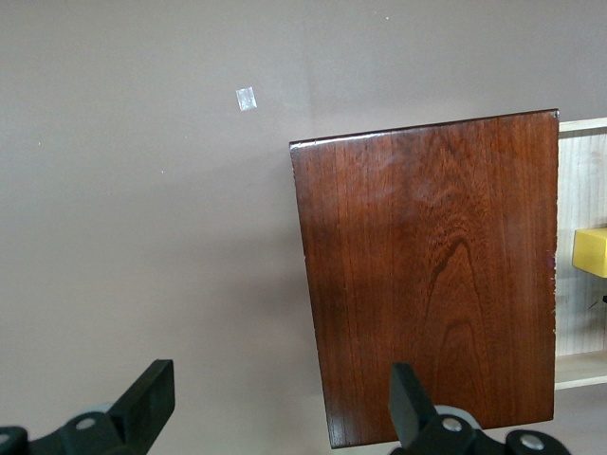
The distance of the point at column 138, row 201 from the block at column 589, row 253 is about 620 mm.
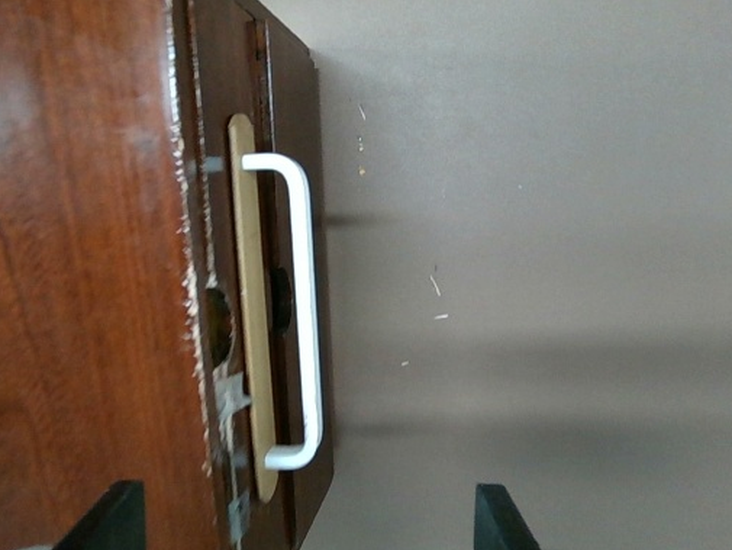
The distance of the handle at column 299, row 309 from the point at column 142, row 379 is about 80 mm.
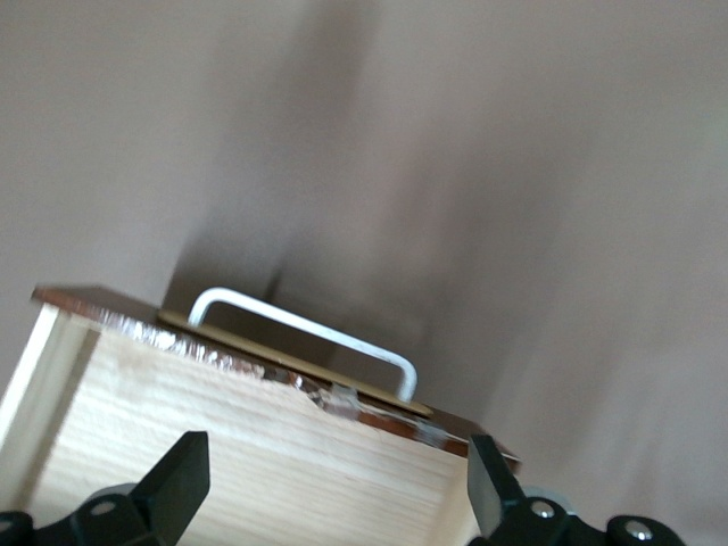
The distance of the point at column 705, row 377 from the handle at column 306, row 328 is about 498 mm.
